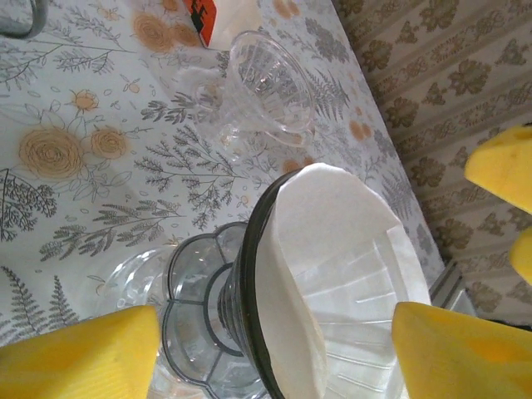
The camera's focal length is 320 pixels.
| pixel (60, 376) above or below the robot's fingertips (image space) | below |
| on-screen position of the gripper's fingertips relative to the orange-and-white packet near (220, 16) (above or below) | below |
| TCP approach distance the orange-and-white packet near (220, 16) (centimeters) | 32 |
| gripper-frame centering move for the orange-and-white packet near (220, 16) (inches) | 2 to the left, then 4 up |
